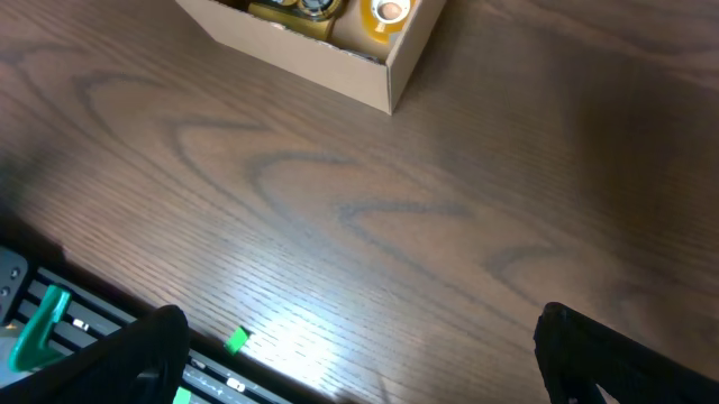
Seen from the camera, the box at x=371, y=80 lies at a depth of 269 mm.
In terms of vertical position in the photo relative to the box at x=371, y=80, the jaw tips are further down.
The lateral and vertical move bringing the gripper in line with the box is 10 mm to the right and 40 mm up.
